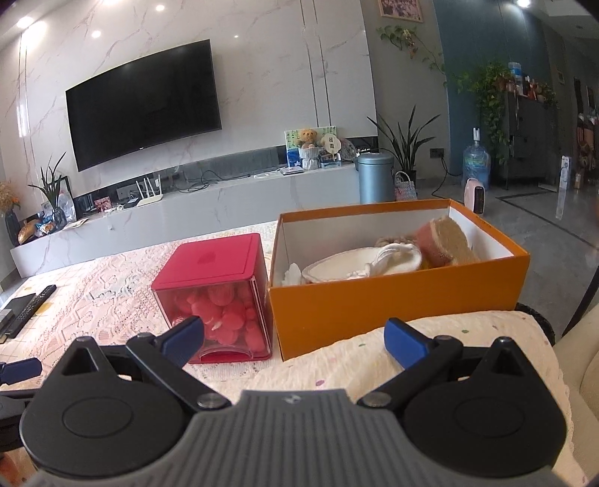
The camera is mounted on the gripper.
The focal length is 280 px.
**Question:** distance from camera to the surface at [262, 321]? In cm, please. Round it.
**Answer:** 29

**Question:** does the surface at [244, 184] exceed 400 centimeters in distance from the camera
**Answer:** No.

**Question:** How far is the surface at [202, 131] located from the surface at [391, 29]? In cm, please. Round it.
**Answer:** 169

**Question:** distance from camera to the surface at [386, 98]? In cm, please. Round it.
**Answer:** 188

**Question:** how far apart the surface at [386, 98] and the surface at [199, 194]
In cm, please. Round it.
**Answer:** 157

